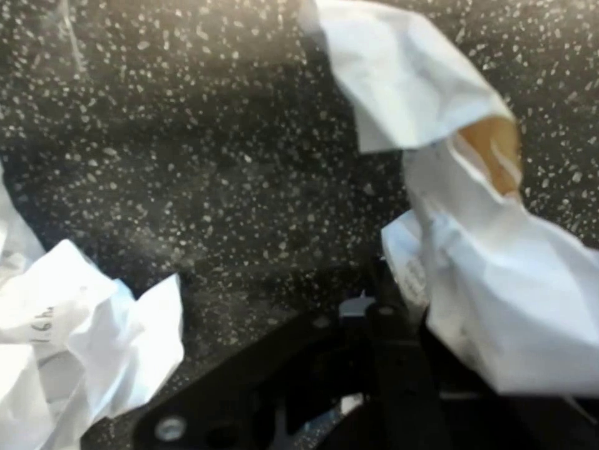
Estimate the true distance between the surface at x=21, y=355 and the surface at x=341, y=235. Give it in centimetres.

around 10.7 cm

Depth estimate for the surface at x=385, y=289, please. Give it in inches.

around 5.5 in

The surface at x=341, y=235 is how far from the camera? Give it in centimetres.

around 16.6 cm

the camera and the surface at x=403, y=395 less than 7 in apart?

yep

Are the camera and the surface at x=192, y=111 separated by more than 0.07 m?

yep

